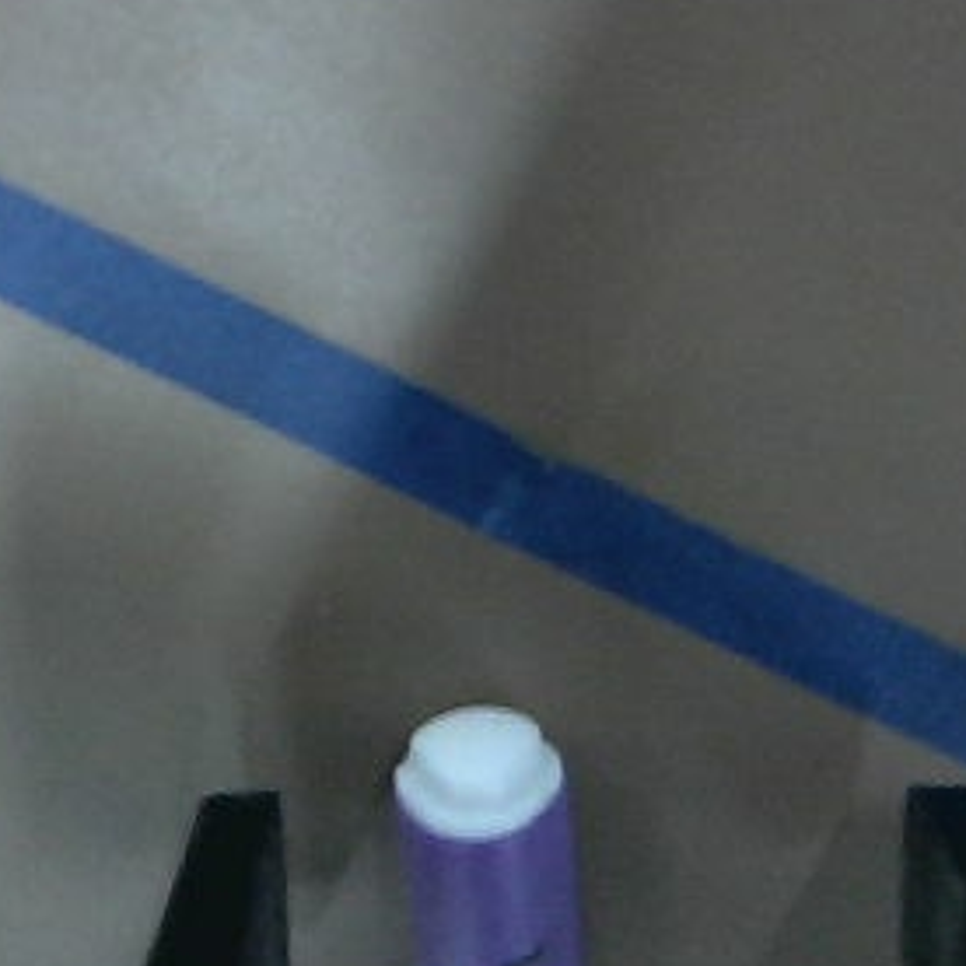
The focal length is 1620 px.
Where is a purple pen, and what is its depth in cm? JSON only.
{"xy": [491, 852], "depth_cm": 14.2}
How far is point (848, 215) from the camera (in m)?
0.140
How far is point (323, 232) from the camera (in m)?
0.140
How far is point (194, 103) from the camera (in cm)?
13.7
